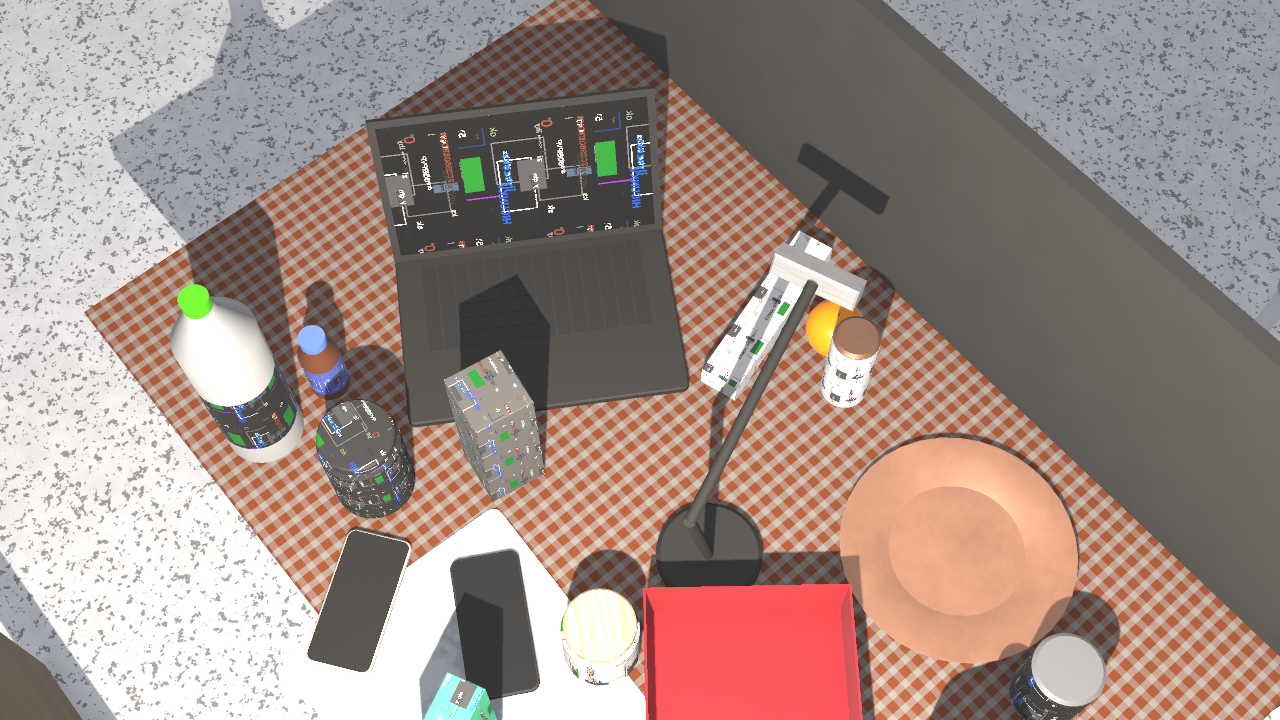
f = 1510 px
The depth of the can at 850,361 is 1.63 m.
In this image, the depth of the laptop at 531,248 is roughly 1.83 m.
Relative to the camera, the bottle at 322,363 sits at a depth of 1.67 m.
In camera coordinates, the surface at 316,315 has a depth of 1.80 m.
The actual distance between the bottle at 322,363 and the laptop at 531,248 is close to 0.30 m.
